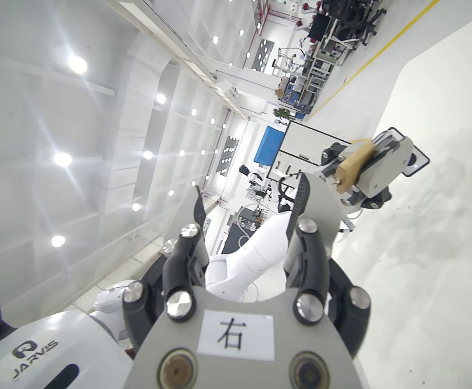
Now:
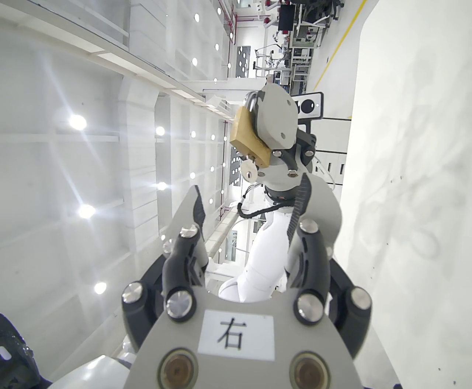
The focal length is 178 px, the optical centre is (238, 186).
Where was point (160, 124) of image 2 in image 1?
[162, 92]
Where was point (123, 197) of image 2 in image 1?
[104, 155]
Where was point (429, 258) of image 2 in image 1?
[417, 274]
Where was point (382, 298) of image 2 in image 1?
hidden
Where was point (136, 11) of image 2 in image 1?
out of view
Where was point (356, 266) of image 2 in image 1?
hidden
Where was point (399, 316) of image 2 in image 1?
[376, 320]
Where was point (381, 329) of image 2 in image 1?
hidden
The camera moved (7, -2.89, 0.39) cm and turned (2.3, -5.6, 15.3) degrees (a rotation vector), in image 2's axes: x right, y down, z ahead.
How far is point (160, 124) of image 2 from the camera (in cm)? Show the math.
Same point in image 1: (162, 92)
Lens distortion: small
Corrected for the turn = (162, 92) rotated by (-2.3, 5.6, -15.3) degrees = (163, 124)
Shift in x = 163 − 160 = 3 px, too small to triangulate
Depth by eye ≈ 451.5 cm
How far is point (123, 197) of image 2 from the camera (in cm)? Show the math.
Same point in image 1: (104, 155)
Lens distortion: too large to triangulate
Depth by eye ≈ 378.6 cm
